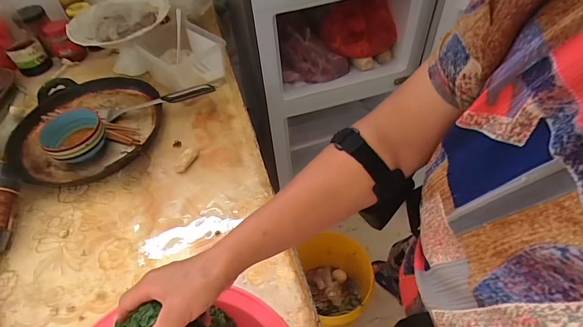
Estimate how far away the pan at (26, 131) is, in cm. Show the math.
Edge pixels: (11, 132), (158, 132)
True span ~ 35.3 cm
Apparent span = 158 - 11 = 147 px
Focal length ~ 340 px
Distance = focal length * true span / apparent span = 340 * 35.3 / 147 = 81.6 cm
